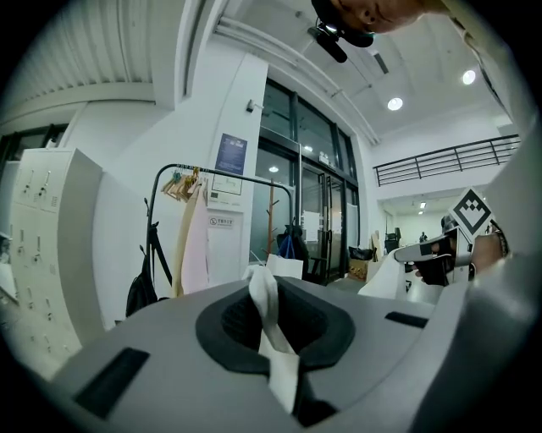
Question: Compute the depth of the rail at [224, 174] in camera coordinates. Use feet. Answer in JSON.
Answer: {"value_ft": 2.9}

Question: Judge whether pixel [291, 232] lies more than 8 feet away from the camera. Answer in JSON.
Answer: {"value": false}

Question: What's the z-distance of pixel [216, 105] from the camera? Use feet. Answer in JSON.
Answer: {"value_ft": 4.1}

